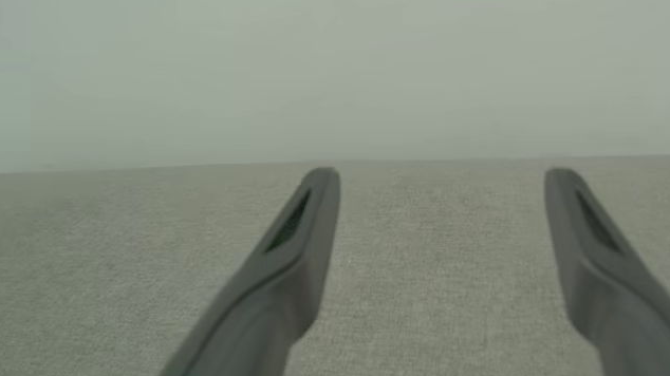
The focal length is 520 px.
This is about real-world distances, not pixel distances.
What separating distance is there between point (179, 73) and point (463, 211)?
48.6 cm

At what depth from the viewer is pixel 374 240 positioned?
363mm

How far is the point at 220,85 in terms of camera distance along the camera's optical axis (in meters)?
0.708

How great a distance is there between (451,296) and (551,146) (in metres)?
0.375

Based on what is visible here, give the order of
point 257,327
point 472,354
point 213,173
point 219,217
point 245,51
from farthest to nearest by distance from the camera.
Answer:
point 245,51
point 213,173
point 219,217
point 472,354
point 257,327

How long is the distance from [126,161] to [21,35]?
0.216m

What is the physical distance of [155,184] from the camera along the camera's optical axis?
21.12 inches

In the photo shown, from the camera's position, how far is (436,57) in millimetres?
593

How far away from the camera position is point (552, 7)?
52.3cm

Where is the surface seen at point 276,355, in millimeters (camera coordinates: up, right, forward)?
(-24, -8, 78)

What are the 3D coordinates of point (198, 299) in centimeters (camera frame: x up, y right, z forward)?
(-6.8, -8.3, 34.6)

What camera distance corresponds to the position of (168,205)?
48.2 centimetres

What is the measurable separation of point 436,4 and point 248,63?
0.834 feet

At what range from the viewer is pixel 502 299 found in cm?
28.7

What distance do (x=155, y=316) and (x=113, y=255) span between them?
98mm

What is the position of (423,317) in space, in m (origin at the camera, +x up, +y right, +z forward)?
(-0.072, 0.049, 0.288)

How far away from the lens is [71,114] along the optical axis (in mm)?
819

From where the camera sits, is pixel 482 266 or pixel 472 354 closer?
pixel 472 354

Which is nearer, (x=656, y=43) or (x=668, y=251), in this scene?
(x=668, y=251)

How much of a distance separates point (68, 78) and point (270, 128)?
30.1cm

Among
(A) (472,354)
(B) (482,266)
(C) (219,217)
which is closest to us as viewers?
(A) (472,354)

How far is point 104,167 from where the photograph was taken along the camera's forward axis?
0.849 meters

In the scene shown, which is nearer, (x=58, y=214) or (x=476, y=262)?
(x=476, y=262)
